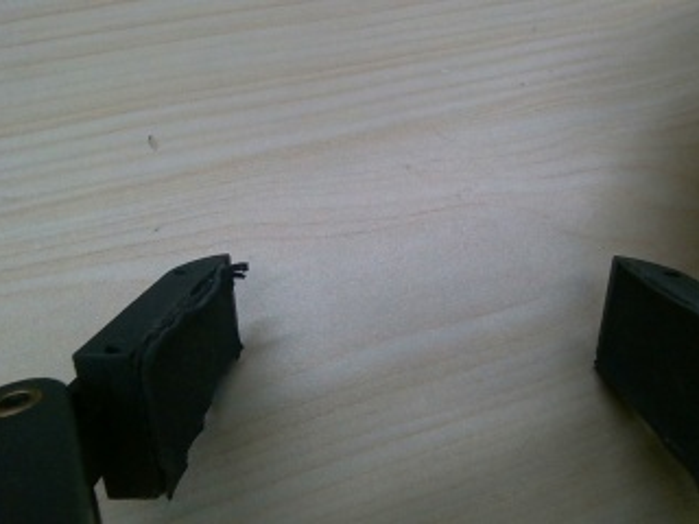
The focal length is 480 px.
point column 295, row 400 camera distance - 0.099m.
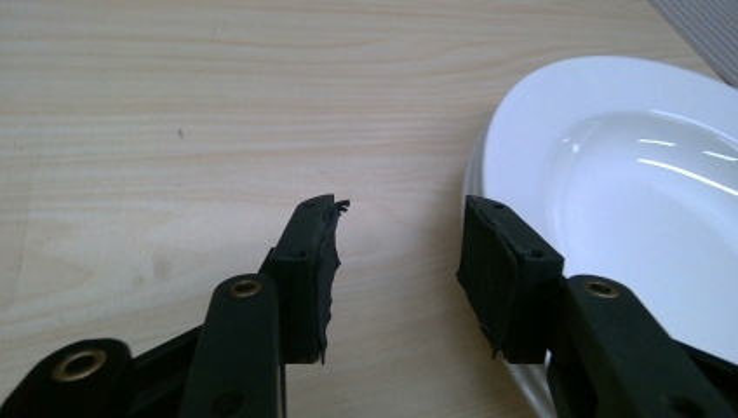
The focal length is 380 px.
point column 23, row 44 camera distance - 0.189m.
